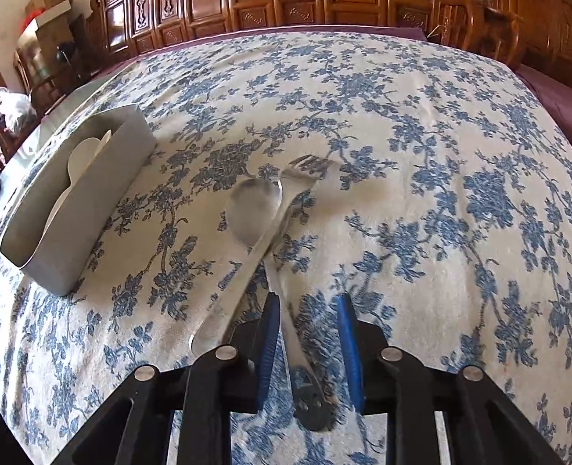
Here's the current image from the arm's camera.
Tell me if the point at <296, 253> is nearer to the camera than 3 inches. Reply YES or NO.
NO

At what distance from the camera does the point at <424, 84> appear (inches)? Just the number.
11.3

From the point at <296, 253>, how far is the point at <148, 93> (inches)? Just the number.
16.6

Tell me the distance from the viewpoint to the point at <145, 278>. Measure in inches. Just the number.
7.0

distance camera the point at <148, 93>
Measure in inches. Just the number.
15.3

